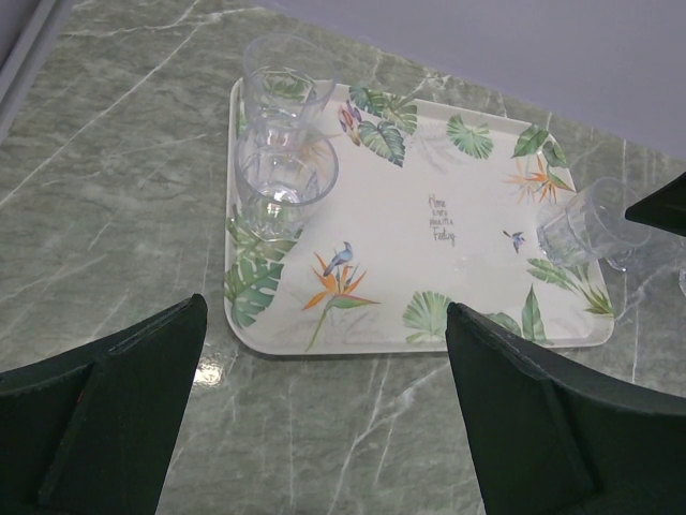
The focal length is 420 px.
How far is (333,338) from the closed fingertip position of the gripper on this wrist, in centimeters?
24.2

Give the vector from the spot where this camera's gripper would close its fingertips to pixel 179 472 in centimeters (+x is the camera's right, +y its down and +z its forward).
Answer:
(-11.6, 14.2, 16.3)

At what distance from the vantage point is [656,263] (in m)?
0.584

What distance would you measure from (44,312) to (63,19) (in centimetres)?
30.5

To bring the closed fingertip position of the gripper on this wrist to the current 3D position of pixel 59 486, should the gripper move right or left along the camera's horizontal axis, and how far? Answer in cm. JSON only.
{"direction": "left", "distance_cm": 4.5}

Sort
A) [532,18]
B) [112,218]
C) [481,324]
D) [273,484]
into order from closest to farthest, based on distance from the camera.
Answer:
[481,324] → [273,484] → [112,218] → [532,18]

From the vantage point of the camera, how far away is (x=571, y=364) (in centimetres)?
9.0

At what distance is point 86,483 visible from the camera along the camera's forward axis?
0.270ft

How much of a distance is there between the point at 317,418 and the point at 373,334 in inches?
3.62

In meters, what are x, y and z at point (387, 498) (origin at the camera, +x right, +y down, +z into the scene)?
(0.039, 0.202, 0.354)

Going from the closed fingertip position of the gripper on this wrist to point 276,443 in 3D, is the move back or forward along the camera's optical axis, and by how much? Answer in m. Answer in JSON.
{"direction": "forward", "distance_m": 0.192}

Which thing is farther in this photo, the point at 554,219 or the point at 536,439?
the point at 554,219

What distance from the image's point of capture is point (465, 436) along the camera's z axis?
1.303ft

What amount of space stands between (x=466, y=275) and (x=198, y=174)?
0.297 metres

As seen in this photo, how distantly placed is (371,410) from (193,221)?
237mm

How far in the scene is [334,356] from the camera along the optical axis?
1.261 feet

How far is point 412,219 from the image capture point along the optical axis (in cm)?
46.0

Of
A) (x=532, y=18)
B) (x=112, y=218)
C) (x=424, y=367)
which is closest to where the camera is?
(x=112, y=218)

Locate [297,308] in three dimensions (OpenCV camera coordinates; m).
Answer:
(-0.040, 0.044, 0.384)

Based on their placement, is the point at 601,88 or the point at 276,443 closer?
the point at 276,443

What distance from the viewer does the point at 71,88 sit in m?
0.396

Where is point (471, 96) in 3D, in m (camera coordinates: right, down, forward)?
(0.181, -0.230, 0.584)

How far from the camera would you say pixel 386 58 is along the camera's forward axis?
556mm

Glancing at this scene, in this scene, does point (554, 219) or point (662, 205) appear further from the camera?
point (554, 219)

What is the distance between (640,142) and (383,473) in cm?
67.7

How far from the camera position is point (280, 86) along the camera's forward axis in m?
0.469

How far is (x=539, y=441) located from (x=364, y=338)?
31.9cm
